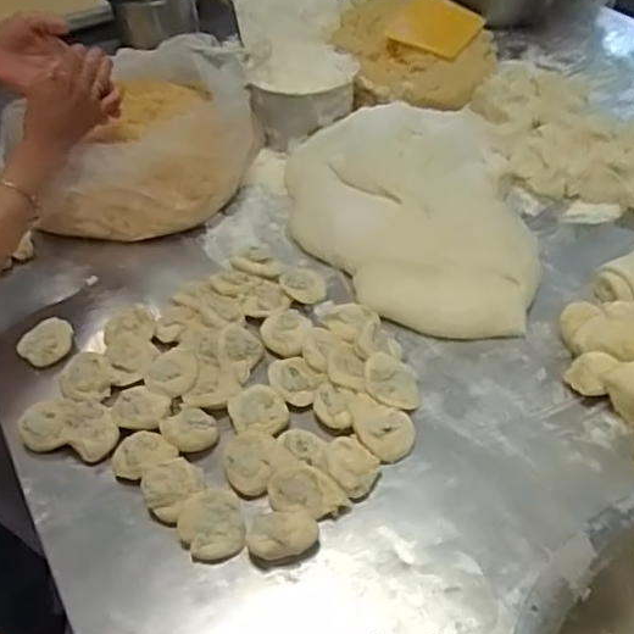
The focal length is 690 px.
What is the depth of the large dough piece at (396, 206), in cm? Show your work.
Edge pixels: (290, 235), (534, 235)
Physical span ≈ 28.9 cm
Span in pixels = 534 - 290 = 244 px
Distance from the camera = focal length * physical span / span in pixels = 690 * 28.9 / 244 = 81.7 cm
